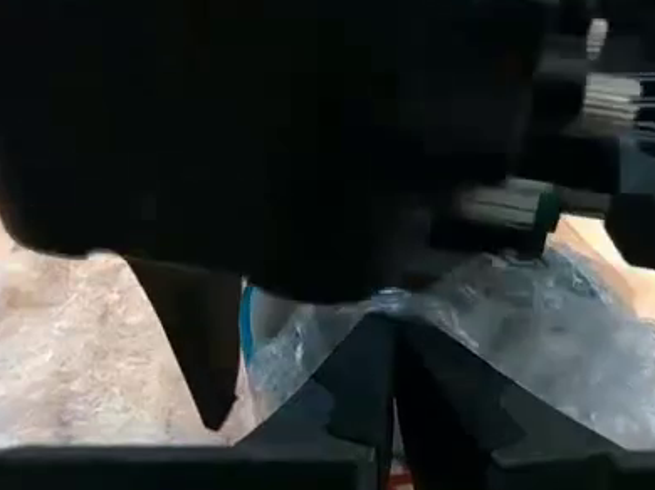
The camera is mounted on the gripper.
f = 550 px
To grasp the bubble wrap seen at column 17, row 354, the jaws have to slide left.
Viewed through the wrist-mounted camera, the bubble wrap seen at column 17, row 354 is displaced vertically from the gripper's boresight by 73 mm down.
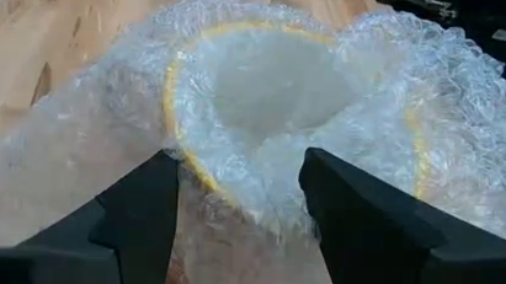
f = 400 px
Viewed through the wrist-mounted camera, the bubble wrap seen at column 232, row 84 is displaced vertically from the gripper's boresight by 13 mm up.
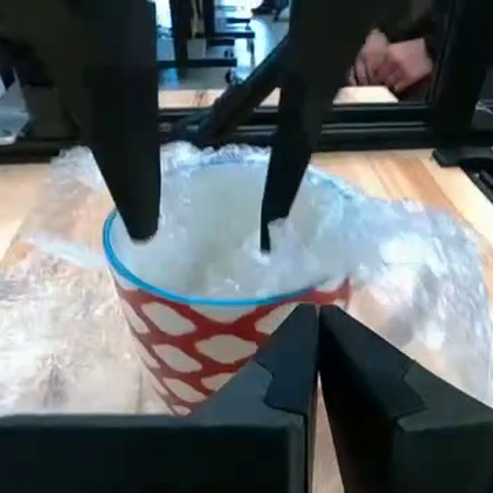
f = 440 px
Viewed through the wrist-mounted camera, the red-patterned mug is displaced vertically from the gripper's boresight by 19 mm down.
